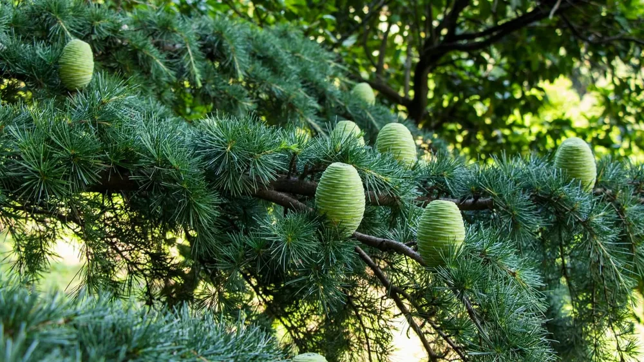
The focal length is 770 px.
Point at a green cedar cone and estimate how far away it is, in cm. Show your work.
Location: (341, 197)
Opposite edges: (335, 162), (349, 235)
Span in the image = √((349 - 335)² + (235 - 162)²) = 74 px
Actual span ≈ 8.8 cm
Distance = focal length · actual span / span in the image = 770 · 8.8 / 74 = 91.6 cm
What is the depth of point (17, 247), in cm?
102.8
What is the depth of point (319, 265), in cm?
90.6
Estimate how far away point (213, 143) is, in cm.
94.0
